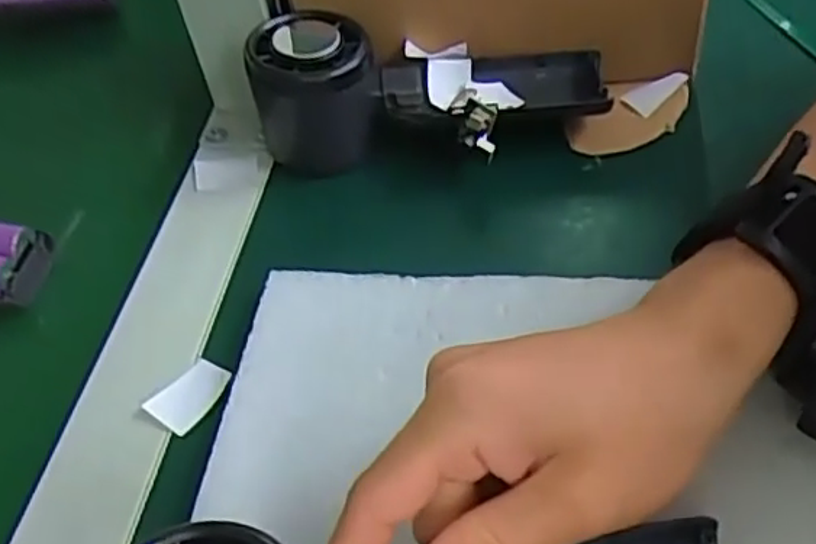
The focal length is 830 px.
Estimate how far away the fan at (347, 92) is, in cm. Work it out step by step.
Edge pixels: (255, 104), (600, 55)
Real size ≈ 16.1 cm
Size in the image = √((600 − 255)² + (104 − 55)²) = 348 px
Depth = focal length × real size ÷ size in the image = 830 × 16.1 ÷ 348 = 38.4 cm
